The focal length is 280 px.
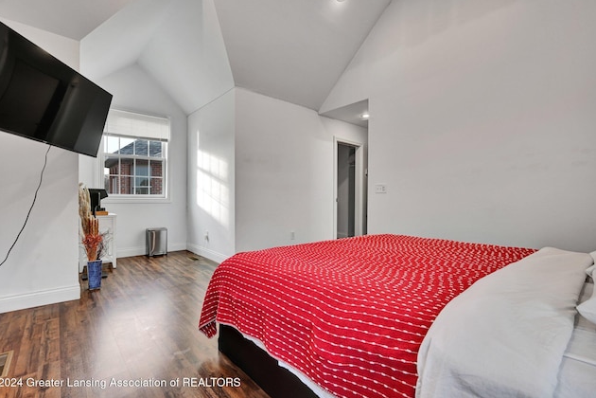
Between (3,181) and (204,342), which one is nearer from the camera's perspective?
(204,342)

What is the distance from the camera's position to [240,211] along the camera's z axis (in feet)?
12.7

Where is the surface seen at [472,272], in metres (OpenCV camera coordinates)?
(0.80, 0.34, 1.30)

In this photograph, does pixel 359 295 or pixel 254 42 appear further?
pixel 254 42

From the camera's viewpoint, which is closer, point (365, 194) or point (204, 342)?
point (204, 342)

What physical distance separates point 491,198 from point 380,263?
1998mm

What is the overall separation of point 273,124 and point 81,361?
11.1 feet

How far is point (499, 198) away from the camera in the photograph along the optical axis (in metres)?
2.75

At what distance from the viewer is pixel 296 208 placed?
14.5 ft

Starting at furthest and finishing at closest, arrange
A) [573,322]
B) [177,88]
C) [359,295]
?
[177,88]
[359,295]
[573,322]

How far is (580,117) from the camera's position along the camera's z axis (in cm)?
236

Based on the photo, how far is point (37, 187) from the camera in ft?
8.24

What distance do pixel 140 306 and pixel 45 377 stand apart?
999 millimetres

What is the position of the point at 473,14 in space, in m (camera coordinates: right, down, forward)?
(1.83, -1.92, 2.95)

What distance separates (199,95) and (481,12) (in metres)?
3.79

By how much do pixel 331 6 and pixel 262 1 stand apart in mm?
869

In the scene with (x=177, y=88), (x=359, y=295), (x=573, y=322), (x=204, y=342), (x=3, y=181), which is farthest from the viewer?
(x=177, y=88)

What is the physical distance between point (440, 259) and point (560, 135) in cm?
190

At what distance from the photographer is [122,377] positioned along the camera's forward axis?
1554 millimetres

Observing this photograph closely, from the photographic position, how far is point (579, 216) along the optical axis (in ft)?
7.79

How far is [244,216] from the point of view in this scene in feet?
12.8

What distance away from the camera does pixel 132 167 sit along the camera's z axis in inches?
189

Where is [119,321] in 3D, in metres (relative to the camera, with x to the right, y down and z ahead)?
(-1.40, 0.96, 2.23)
